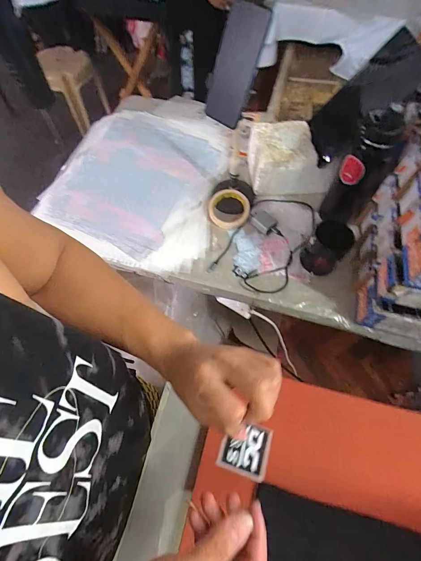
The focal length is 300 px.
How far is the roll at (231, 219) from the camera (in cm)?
73.0
